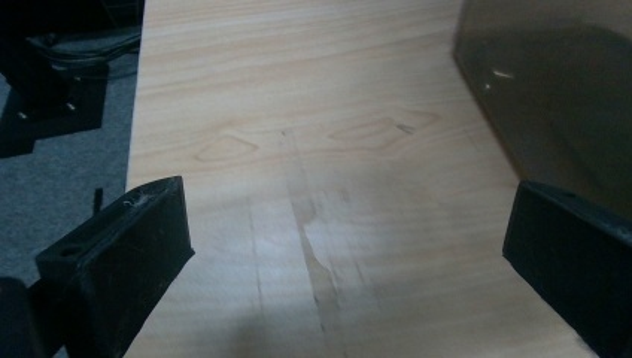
Looking at pixel column 461, row 21 and pixel column 45, row 214, the one further back is pixel column 45, row 214.
From the lens, pixel column 233, row 297 is about 12.8 cm away.
Pixel column 66, row 57 sits 106.8 cm from the camera.
Taking depth into account, pixel column 45, row 214 and pixel column 233, row 297 are 101.3 cm apart.
The estimated depth of pixel column 367, row 72 from the camera is 19.9 cm.
The estimated depth of pixel column 295, row 215 from the camera is 14.7 cm.
